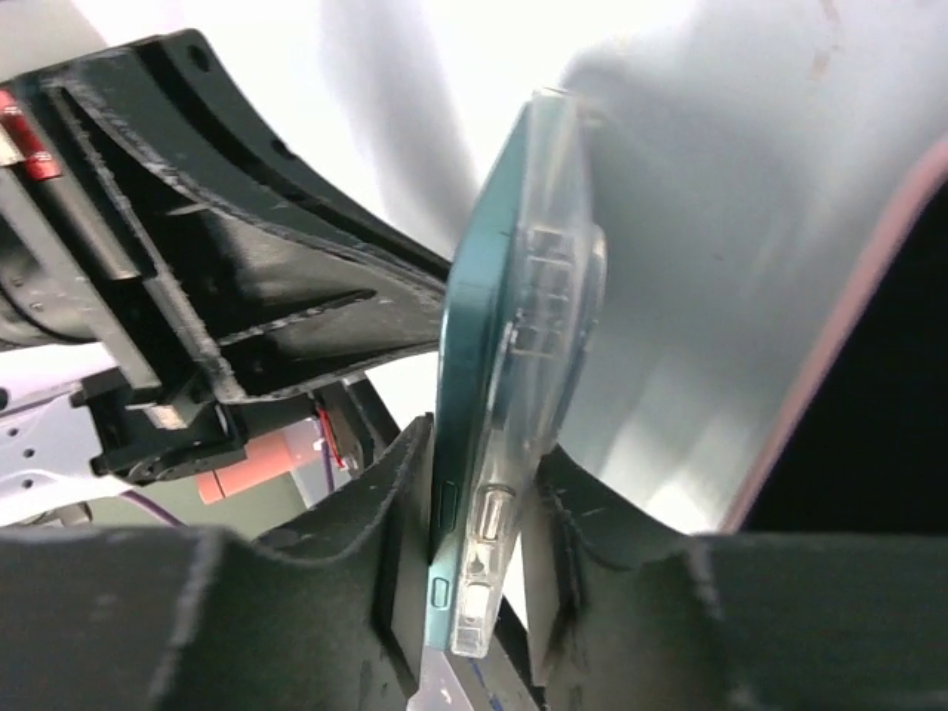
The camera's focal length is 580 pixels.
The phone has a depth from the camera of 9.5 centimeters.
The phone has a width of 2.4 centimeters.
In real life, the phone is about 10.7 centimeters long.
